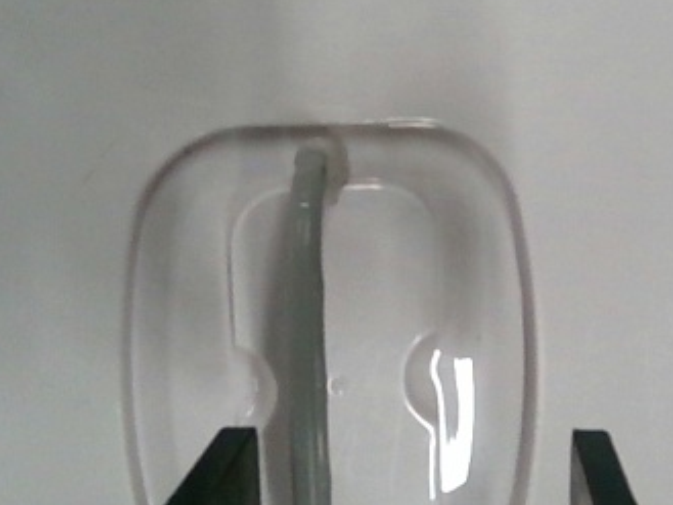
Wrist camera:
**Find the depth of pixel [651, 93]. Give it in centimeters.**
I'd estimate 18.8 centimeters.

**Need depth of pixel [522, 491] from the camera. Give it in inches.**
Close to 8.1 inches.

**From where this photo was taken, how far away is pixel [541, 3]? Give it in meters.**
0.181 meters, roughly.

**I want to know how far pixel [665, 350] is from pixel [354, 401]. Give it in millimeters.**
Just about 83 millimeters.

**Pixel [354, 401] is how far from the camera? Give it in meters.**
Roughly 0.199 meters.

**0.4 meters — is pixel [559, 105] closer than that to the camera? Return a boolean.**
true

